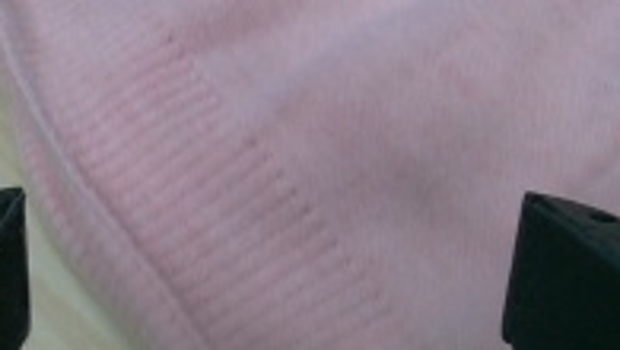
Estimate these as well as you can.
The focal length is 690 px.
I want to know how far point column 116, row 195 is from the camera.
16.8 centimeters
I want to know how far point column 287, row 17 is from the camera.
19.7 centimeters
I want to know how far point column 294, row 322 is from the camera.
15.9 centimeters
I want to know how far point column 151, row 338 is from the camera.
15.7 centimeters
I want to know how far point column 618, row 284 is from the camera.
8.2 centimeters
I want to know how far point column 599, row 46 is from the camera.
17.9 centimeters
